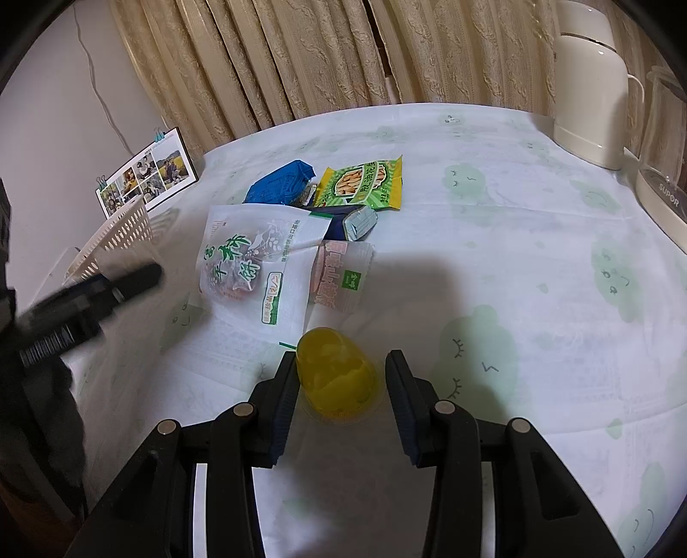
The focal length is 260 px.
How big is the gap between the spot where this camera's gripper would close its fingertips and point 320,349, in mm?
25

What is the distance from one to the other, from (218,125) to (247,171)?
0.755 metres

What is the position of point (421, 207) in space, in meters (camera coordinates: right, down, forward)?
(0.065, -0.070, 0.204)

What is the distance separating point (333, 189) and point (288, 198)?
0.049m

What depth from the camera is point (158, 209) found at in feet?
1.498

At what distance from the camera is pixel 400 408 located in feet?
0.286

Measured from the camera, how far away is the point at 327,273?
0.160m

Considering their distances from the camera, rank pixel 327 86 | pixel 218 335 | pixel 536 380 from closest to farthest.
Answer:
pixel 536 380, pixel 218 335, pixel 327 86

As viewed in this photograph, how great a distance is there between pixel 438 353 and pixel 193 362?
15.9 cm

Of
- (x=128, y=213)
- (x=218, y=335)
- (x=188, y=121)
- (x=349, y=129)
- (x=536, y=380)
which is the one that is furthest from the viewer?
(x=188, y=121)

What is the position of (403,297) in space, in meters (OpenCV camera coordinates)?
(0.036, 0.003, 0.151)

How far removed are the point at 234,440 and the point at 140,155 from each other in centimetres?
65.9

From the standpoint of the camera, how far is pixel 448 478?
4.9 cm

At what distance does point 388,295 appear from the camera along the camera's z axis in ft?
0.509

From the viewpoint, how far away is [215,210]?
0.191 metres

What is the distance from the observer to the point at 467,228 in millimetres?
174

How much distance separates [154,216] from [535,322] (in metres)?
0.619

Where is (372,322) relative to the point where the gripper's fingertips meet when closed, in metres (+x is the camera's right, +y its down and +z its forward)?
(0.016, -0.019, 0.016)

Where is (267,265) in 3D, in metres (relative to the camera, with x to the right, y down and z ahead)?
(-0.046, -0.016, 0.158)

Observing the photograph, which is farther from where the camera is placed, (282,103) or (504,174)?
(282,103)

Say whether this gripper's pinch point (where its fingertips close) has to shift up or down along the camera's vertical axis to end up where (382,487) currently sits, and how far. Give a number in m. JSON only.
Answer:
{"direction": "down", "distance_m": 0.048}

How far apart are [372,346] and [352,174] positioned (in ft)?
0.606

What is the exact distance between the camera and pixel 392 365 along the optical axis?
105mm

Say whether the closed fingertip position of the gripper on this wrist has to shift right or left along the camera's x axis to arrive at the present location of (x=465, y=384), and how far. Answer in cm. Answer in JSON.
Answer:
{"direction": "right", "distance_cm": 5.7}

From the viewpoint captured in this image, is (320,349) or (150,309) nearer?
(320,349)

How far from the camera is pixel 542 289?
0.125 metres

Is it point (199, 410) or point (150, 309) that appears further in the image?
point (150, 309)
